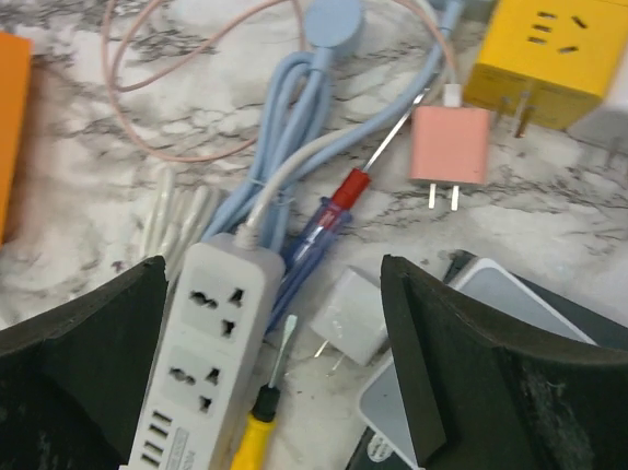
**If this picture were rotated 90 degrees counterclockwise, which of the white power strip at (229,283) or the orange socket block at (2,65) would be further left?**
The orange socket block

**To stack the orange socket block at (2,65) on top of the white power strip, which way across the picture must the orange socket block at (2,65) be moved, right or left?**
Right

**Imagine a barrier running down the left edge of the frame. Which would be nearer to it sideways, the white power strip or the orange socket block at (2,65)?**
The orange socket block

